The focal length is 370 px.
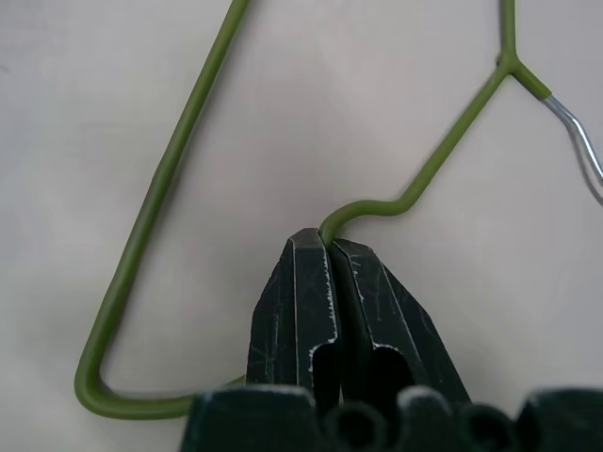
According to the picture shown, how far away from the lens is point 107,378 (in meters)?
0.091

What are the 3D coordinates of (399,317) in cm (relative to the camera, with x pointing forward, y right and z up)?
(6.4, 1.7, -1.6)

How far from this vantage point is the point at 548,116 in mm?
146

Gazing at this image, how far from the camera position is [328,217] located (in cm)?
11.1

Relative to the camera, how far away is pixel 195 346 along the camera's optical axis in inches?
3.83

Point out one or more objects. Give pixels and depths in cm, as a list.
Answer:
- bare metal hook (580, 151): 14.8 cm

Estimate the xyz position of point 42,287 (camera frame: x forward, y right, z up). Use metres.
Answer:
(0.090, -0.063, -0.015)

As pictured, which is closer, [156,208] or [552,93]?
[156,208]

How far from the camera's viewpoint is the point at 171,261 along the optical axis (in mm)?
100

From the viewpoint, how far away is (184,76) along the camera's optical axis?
108mm

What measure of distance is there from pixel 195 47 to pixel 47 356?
0.092 metres

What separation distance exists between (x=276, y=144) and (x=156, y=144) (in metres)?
0.035

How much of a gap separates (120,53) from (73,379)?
8.9 cm

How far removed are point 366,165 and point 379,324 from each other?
0.068 m

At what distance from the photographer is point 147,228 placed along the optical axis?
99 millimetres

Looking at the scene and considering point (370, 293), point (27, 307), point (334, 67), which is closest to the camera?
point (370, 293)

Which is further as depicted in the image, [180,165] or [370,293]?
[180,165]

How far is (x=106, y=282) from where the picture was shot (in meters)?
0.094
